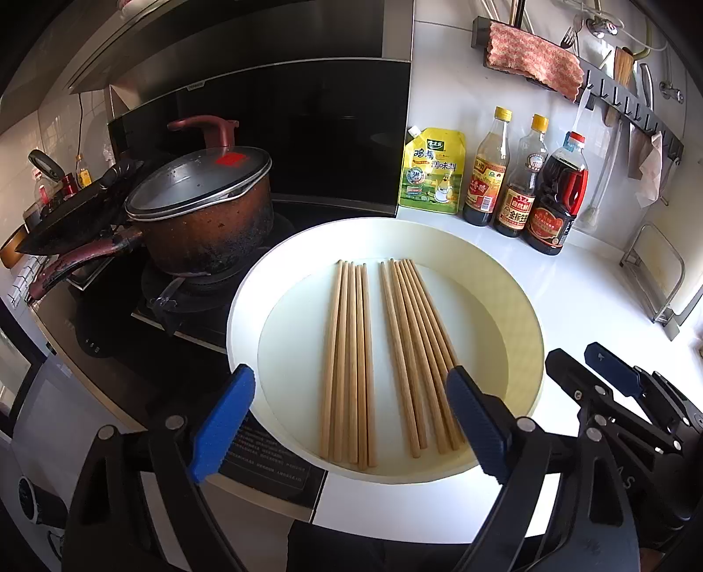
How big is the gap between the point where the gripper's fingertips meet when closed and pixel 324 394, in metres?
0.102

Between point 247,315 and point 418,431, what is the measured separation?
7.24 inches

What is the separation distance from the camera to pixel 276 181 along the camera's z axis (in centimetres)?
51.5

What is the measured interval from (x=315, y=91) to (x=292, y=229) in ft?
0.873

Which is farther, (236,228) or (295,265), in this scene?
(295,265)

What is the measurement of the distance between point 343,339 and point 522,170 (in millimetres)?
445

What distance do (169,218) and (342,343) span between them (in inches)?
8.24

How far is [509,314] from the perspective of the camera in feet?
0.849

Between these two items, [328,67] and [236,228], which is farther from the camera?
[328,67]

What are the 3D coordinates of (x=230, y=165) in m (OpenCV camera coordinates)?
(-0.128, -0.137, 0.241)

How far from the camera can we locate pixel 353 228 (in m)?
0.322

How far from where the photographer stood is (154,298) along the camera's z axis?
0.255m

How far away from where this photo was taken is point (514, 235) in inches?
18.35

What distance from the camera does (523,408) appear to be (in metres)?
0.166

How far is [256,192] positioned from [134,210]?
14.3cm

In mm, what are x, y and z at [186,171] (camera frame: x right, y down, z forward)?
(-180, -135, 232)

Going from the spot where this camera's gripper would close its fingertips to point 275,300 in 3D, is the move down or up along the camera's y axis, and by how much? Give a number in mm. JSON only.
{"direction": "up", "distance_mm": 29}

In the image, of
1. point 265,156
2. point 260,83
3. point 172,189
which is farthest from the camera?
point 260,83

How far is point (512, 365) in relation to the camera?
23.2cm

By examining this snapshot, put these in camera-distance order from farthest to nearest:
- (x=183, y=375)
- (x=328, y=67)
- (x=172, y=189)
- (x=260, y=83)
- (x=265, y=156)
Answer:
(x=260, y=83)
(x=328, y=67)
(x=265, y=156)
(x=183, y=375)
(x=172, y=189)

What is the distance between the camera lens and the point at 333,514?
0.543 ft

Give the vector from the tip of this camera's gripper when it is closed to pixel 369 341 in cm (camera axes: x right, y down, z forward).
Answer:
(1.9, 1.0, 12.9)

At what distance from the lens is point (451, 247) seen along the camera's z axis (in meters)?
0.313

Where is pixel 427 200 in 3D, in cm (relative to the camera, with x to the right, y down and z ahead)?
(15.5, -19.1, 50.5)

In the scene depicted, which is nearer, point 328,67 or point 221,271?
point 221,271

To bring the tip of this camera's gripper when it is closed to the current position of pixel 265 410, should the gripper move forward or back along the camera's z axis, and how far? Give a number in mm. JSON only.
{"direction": "forward", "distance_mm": 58}

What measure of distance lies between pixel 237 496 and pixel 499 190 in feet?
1.994
